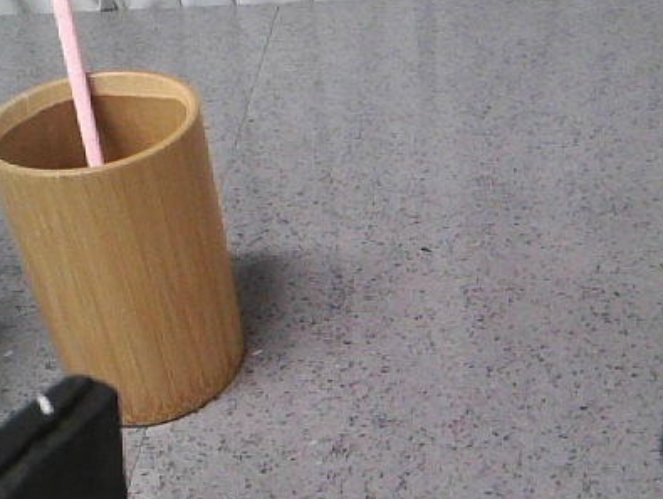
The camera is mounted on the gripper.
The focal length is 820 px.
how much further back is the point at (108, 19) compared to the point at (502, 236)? 289 mm
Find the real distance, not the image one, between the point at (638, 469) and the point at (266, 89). 386 mm
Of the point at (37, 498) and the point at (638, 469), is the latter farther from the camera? yes
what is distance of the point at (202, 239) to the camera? 333 mm
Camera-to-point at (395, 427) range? 353 mm
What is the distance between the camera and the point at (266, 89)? 607 mm
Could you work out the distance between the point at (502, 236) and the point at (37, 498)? 375 mm
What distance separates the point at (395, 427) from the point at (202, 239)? 113 mm
